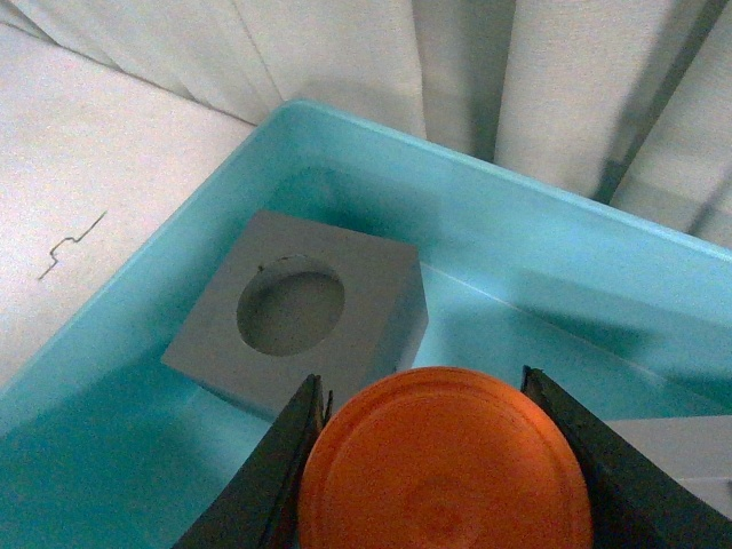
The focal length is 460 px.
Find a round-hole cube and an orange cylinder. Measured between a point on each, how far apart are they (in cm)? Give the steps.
Round-hole cube: at (300, 315), depth: about 21.6 cm
Orange cylinder: at (446, 463), depth: about 7.1 cm
Offset in the image plane: about 4.6 cm
Depth offset = 21.6 - 7.1 = 14.5 cm
Total distance = sqrt(offset in the image plane^2 + depth offset^2) = sqrt(4.6^2 + 14.5^2) = 15.2 cm
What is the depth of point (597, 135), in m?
0.199
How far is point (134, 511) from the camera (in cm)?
24.6
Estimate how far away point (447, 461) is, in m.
0.071
